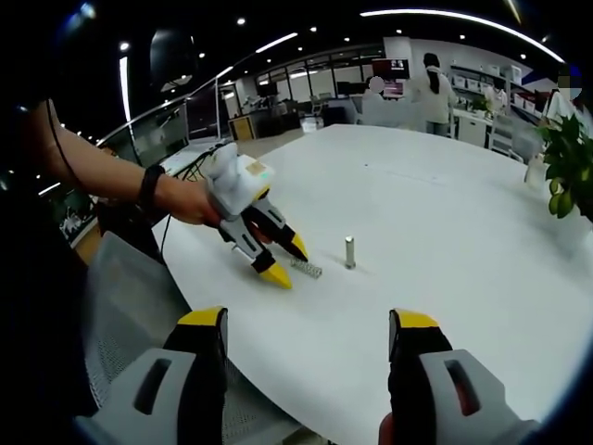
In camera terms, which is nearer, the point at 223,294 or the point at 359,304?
the point at 359,304

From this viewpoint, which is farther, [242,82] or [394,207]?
[242,82]

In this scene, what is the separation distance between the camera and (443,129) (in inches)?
70.42

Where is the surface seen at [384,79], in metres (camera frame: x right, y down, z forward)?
(1.376, -2.503, 2.421)

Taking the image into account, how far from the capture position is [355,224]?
36.7 cm

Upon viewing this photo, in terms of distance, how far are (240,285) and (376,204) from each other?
318 mm

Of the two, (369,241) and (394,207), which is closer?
(369,241)

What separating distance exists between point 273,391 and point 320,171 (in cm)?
56.2

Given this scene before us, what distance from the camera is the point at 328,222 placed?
1.265 feet

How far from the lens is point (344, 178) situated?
20.52 inches

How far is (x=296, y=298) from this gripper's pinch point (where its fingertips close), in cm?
14.8

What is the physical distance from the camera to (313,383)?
6.67 inches

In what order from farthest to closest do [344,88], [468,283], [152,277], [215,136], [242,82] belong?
[242,82] > [344,88] > [215,136] > [152,277] > [468,283]

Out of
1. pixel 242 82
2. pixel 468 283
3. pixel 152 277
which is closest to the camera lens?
pixel 468 283

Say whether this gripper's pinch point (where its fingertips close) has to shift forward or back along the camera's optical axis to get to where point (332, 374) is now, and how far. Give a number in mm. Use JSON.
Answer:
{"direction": "forward", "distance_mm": 50}

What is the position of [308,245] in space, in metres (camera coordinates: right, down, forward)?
(0.008, 0.033, 0.347)

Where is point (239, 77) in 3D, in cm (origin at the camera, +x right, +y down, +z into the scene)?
(-205.8, -478.2, 469.2)

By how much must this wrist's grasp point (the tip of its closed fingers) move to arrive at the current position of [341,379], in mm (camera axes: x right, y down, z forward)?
(38, 109, 42)

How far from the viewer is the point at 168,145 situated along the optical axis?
4719 mm

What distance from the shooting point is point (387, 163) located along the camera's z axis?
0.564 meters

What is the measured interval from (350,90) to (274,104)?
7.047 ft

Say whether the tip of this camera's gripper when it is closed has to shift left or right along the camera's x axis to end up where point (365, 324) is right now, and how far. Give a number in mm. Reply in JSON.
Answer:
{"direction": "right", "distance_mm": 73}

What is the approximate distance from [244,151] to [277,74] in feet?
10.474

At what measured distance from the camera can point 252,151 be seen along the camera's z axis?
3.917 metres

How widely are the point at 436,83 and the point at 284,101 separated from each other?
14.436ft

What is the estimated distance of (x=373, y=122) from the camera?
114.0 centimetres

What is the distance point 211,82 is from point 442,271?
2.700 ft
